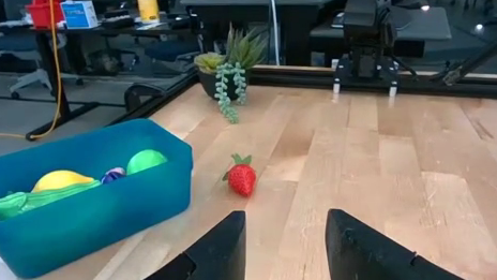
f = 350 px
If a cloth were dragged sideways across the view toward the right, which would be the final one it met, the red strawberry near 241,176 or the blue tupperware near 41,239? The red strawberry
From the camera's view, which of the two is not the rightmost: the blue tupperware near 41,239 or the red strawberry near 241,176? The blue tupperware
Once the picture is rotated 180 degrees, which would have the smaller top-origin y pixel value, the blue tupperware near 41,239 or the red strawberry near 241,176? The blue tupperware
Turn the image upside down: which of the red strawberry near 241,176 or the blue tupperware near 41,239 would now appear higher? The blue tupperware
